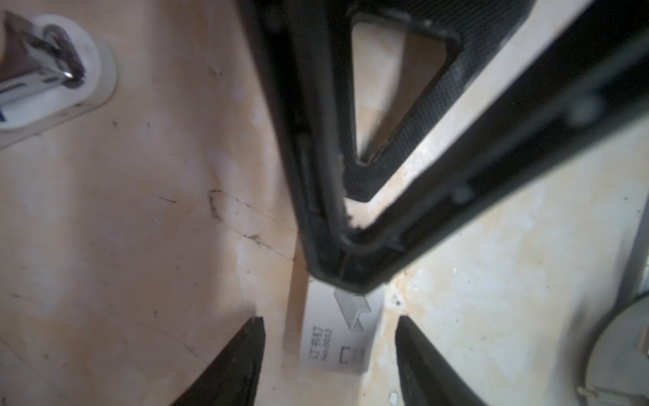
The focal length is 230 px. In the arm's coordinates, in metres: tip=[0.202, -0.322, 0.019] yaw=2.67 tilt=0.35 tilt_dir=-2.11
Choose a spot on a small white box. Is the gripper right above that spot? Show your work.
Small white box: pixel (341, 320)
Spot straight below the gripper: (326, 329)
Gap right in the picture ≈ 0.006 m
Gap up in the picture ≈ 0.004 m
Picture right, in the arm's axes = (cos(yaw), sin(yaw)) = (cos(2.67), sin(2.67)) = (-0.891, 0.454)
Picture up, in the arm's axes = (-sin(yaw), cos(yaw)) = (-0.454, -0.891)
Move = gap right * picture right + gap up * picture up = 0.006 * (-0.891, 0.454) + 0.004 * (-0.454, -0.891) = (-0.007, -0.001) m
New position = tip + move = (0.202, -0.322) + (-0.007, -0.001) = (0.195, -0.323) m
Distance to move = sqrt((-0.007)^2 + (-0.001)^2) = 0.007 m
Lined up (within 0.02 m)? 0.007 < 0.02, so yes
